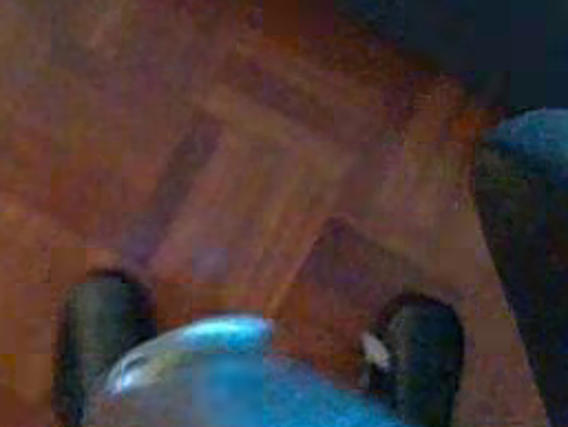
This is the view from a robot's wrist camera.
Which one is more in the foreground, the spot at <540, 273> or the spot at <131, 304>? The spot at <540, 273>.
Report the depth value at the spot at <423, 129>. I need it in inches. 27.5 inches.
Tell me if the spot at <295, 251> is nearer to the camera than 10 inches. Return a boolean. False
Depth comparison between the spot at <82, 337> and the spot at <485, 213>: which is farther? The spot at <82, 337>.
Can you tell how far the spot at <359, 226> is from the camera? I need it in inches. 27.4 inches.
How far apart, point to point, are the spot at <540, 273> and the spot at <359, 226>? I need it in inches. 23.6 inches.
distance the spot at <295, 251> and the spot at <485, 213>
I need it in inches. 22.7 inches.
